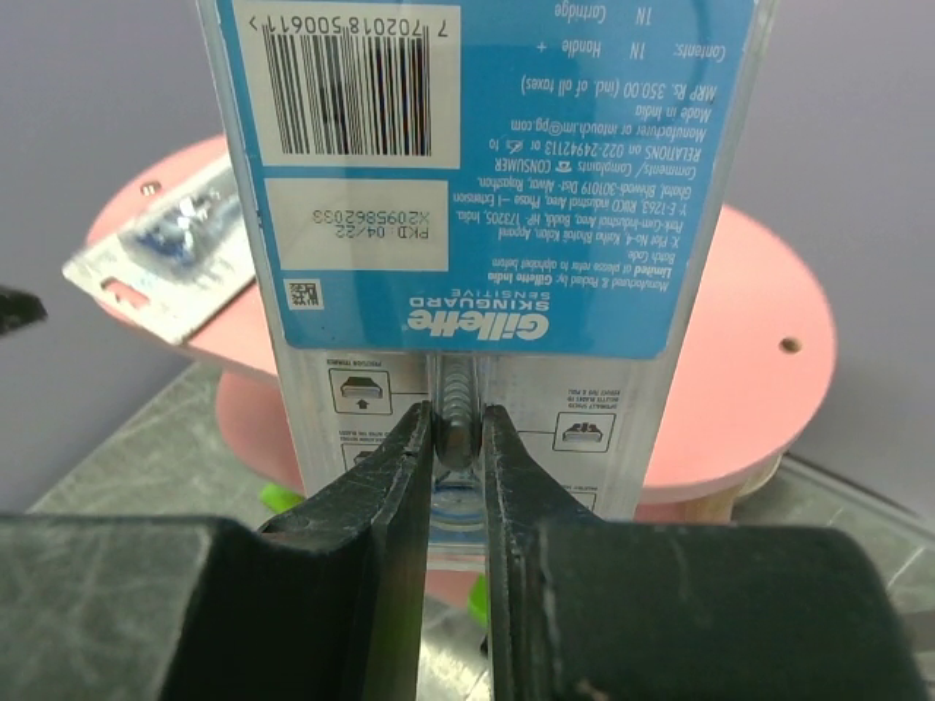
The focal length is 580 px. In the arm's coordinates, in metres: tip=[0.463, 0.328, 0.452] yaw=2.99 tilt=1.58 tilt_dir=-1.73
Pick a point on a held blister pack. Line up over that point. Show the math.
Held blister pack: pixel (482, 146)
Spot straight below the gripper: (457, 418)
Error right in the picture ≈ 0.014 m
Error up in the picture ≈ 0.004 m
Picture right, in the arm's axes = (cos(yaw), sin(yaw)) = (cos(2.99), sin(2.99)) = (-0.989, 0.151)
Picture up, in the arm's axes = (-sin(yaw), cos(yaw)) = (-0.151, -0.989)
Move = error right * picture right + error up * picture up = 0.014 * (-0.989, 0.151) + 0.004 * (-0.151, -0.989) = (-0.014, -0.002) m
Goal = tip + move = (0.463, 0.328) + (-0.014, -0.002) = (0.449, 0.326) m
Length of the move = sqrt((-0.014)^2 + (-0.002)^2) = 0.014 m
Already lined up (within 0.02 m)? 0.014 < 0.02, so yes
